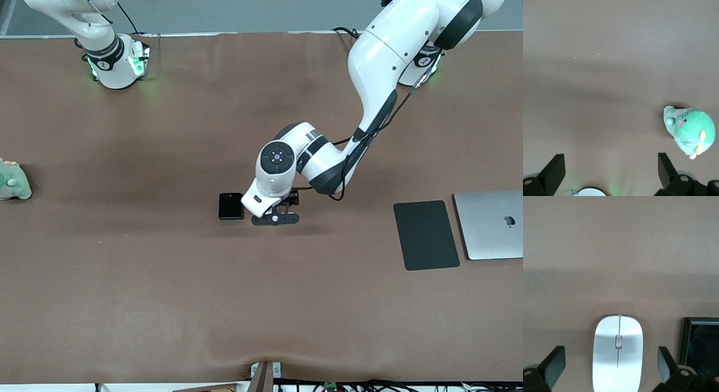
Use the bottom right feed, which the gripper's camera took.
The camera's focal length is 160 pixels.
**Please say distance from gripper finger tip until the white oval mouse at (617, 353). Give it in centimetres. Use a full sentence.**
The gap from the gripper tips to the white oval mouse at (617, 353) is around 1.2 cm.

